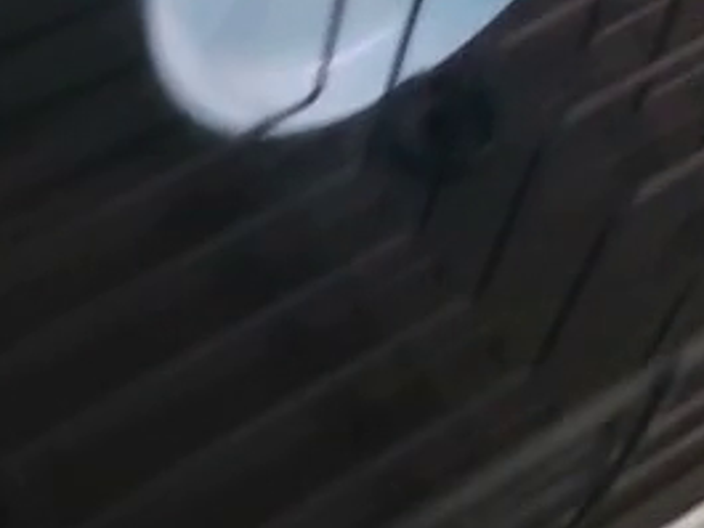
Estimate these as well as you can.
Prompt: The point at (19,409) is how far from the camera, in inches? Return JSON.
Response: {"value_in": 18.9}

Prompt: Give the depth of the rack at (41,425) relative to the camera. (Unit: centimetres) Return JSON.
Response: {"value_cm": 47.8}

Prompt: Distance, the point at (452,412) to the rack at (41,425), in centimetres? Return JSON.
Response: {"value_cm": 12.5}

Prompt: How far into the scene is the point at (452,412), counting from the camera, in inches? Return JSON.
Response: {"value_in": 19.3}

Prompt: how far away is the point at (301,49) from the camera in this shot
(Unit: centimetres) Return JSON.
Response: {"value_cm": 49.1}

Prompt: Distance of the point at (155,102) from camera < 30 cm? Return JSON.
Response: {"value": false}

